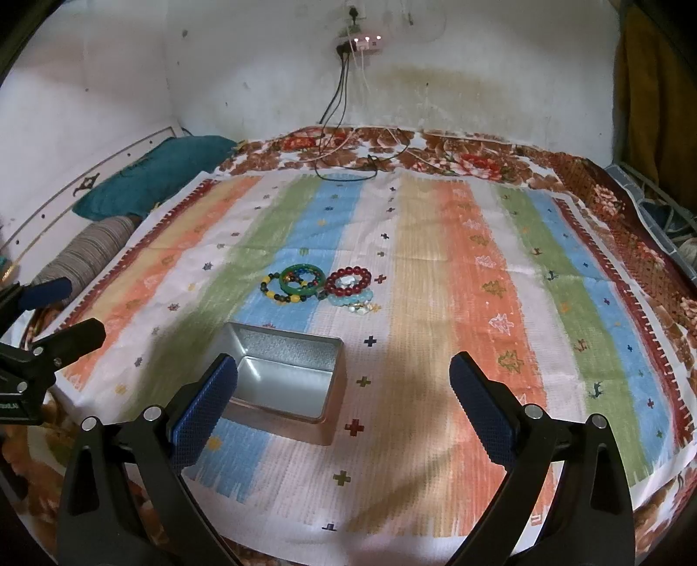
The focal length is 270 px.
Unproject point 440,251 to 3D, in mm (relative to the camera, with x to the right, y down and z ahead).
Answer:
(161, -57, 445)

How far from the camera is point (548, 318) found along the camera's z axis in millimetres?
322

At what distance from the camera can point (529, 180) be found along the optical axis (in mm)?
671

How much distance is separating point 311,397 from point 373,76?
3.349 ft

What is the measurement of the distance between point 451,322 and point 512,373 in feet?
0.356

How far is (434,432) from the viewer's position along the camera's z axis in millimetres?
231

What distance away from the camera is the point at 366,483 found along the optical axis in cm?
19.3

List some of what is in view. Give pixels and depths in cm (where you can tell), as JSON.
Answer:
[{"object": "red bead bracelet", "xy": [349, 280]}, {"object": "floral sheet", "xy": [471, 160], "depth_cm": 74.4}, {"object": "green bangle", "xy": [301, 278]}]

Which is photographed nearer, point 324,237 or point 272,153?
point 324,237

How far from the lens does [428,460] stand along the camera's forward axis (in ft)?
0.682

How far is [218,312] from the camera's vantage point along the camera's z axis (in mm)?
371

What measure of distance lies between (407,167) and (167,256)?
27.63 inches

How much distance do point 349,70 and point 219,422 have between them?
1087 millimetres

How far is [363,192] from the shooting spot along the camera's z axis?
638 mm

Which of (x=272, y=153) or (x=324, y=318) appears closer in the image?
(x=324, y=318)

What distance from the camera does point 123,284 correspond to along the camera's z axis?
437mm

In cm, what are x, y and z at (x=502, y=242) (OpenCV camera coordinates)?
(30.9, -8.5, 46.7)
